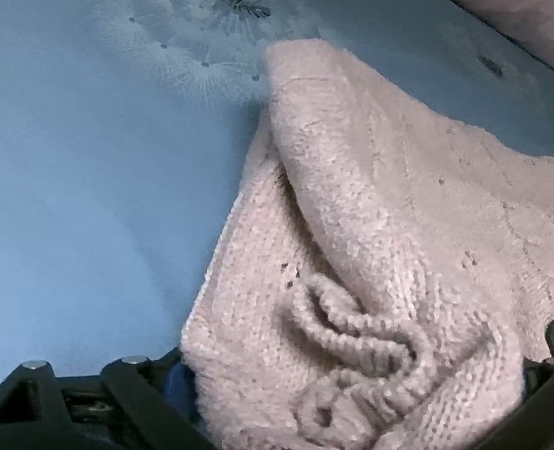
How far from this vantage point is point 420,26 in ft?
1.396

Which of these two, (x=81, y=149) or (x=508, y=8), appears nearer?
(x=81, y=149)

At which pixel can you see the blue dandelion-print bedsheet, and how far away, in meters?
[13, 153], 0.155 meters

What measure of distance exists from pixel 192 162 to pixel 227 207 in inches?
1.02

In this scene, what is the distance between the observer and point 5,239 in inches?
5.36

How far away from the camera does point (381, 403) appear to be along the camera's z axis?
0.108 m

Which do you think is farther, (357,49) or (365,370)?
(357,49)

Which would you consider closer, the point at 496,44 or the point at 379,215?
the point at 379,215

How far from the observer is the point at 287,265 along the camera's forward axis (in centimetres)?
15.2

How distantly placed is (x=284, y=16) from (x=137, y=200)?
0.654 feet

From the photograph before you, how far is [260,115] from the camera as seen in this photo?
220 mm

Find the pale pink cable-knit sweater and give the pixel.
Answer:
(411, 238)

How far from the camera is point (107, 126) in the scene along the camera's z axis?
0.183 m

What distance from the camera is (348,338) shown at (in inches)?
5.02

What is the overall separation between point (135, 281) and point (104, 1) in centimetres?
17.7

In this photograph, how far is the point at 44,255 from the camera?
5.51 inches

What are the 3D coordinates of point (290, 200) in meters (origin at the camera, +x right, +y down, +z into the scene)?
(0.005, -0.009, 0.166)

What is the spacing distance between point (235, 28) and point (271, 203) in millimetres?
154

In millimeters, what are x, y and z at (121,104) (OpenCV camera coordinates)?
(-71, -53, 192)
